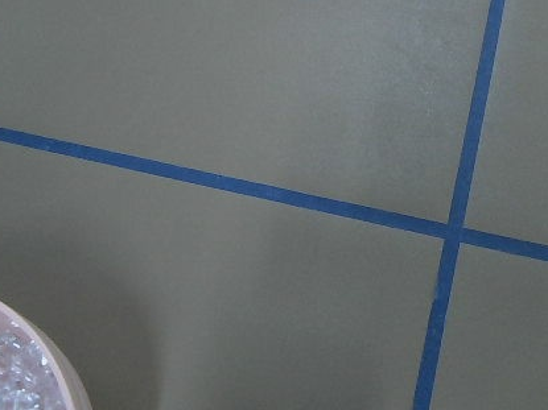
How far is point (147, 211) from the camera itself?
0.423 meters

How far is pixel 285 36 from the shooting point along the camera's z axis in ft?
1.468

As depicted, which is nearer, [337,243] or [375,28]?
[337,243]

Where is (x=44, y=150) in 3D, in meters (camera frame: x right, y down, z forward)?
(-0.165, -0.039, 0.445)

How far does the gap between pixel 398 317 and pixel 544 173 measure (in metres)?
0.137

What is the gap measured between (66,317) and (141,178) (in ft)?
0.341

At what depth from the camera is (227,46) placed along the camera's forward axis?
0.451m

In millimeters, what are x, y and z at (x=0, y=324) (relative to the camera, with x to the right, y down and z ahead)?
(-158, 69, 363)

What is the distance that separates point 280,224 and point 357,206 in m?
0.053

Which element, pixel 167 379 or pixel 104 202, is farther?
pixel 104 202

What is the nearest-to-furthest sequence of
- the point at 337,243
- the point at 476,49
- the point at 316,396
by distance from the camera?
1. the point at 316,396
2. the point at 337,243
3. the point at 476,49

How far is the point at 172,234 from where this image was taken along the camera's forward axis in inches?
16.39

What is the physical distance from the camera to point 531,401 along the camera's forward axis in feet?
1.182

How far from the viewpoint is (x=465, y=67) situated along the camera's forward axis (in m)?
0.423

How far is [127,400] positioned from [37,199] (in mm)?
153

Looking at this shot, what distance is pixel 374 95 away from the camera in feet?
1.398

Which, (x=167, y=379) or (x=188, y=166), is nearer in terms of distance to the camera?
(x=167, y=379)

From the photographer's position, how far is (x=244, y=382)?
0.384 m

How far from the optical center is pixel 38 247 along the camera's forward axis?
0.425m

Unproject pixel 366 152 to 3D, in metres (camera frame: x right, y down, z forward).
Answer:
(0.063, -0.036, 0.415)

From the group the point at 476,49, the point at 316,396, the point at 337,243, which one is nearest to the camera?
the point at 316,396

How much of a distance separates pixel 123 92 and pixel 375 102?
0.184 meters

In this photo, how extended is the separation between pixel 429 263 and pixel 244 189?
0.434 ft
